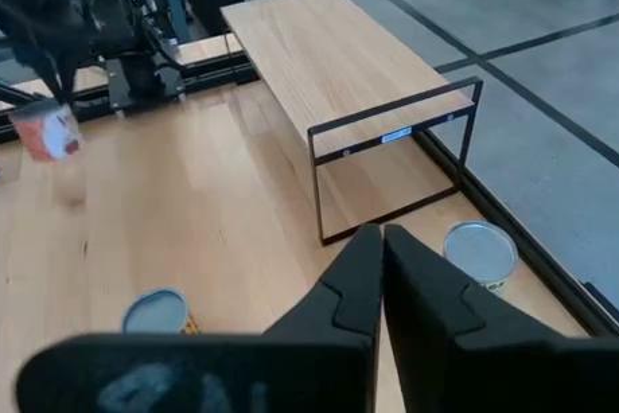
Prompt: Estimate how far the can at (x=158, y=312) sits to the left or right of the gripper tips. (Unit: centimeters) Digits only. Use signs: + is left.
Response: 18.7

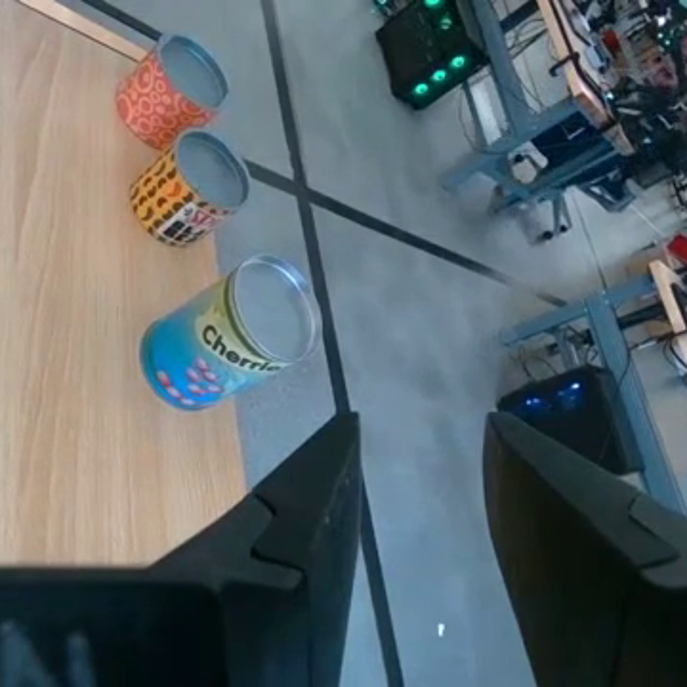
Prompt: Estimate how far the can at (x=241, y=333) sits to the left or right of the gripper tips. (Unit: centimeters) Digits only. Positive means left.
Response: 7.2

